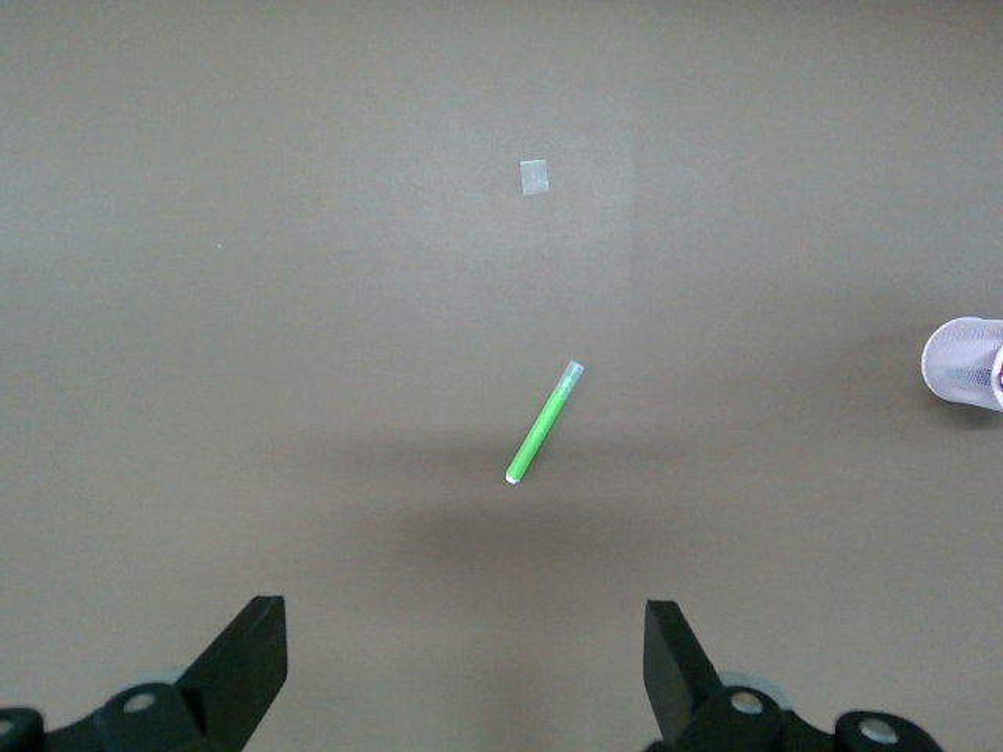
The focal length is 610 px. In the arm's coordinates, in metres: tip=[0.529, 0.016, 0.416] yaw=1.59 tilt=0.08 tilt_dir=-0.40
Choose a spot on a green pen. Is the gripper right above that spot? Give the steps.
Green pen: at (544, 422)
Going straight down, the gripper lands at: (509, 378)
Offset right in the picture ≈ 0.033 m
Offset up in the picture ≈ -0.042 m
Picture right, in the arm's axes = (cos(yaw), sin(yaw)) = (cos(1.59), sin(1.59)) = (-0.019, 1.000)
Picture up, in the arm's axes = (-sin(yaw), cos(yaw)) = (-1.000, -0.019)
Move = offset right × picture right + offset up × picture up = 0.033 × (-0.019, 1.000) + (-0.042) × (-1.000, -0.019) = (0.041, 0.034) m
Target = tip + move = (0.529, 0.016) + (0.041, 0.034) = (0.570, 0.050) m
Length of the move = √(0.041² + 0.034²) = 0.053 m
Lined up (within 0.02 m)? 0.053 ≥ 0.02, so no
